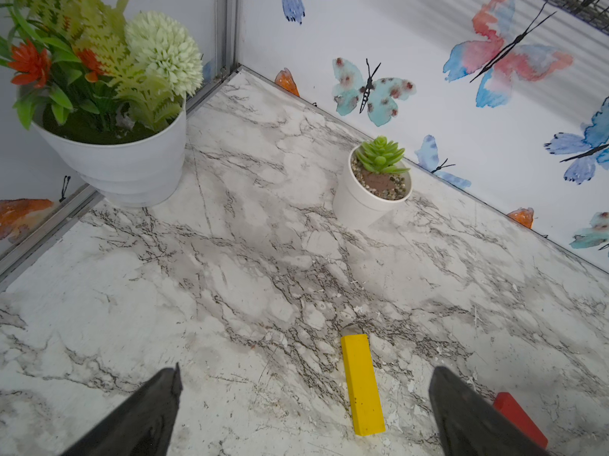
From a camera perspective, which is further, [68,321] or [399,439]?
[399,439]

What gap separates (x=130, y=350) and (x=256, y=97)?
404 mm

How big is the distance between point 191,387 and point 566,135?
62.7 centimetres

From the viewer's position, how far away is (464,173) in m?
0.517

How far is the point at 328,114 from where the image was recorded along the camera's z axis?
527mm

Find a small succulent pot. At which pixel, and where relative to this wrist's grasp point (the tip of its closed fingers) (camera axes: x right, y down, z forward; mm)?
[373, 185], offset (91, -103, 237)

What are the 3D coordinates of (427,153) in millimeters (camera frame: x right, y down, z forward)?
(244, -139, 516)

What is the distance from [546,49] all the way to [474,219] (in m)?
0.247

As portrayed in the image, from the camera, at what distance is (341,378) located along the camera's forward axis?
0.947ft

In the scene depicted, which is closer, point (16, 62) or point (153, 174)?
point (16, 62)

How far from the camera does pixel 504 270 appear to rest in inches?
17.38

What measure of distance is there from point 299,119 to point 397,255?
0.917 feet

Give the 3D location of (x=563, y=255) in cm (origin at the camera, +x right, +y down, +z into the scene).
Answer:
(50.9, 5.0, 51.1)

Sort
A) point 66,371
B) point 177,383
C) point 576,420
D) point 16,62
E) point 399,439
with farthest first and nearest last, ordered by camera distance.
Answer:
point 576,420
point 399,439
point 66,371
point 16,62
point 177,383

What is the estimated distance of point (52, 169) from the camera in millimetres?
304

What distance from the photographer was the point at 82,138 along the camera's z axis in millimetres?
239

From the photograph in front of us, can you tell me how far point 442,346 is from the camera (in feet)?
1.120

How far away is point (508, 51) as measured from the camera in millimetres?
373
